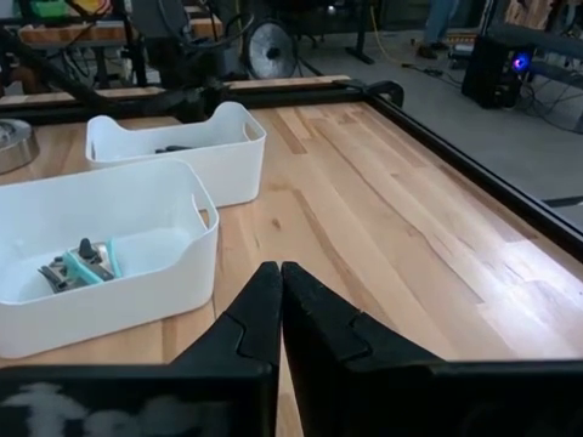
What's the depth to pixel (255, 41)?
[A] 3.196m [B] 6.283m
[A] 3.196m

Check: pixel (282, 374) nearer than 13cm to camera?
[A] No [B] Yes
[A] No

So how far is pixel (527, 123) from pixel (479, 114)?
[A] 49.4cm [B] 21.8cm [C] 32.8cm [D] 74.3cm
[C] 32.8cm

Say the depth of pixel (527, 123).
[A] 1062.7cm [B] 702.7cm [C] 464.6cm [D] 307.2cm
[D] 307.2cm

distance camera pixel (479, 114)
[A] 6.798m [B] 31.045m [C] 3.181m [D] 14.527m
[C] 3.181m

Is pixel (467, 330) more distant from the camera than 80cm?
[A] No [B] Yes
[A] No

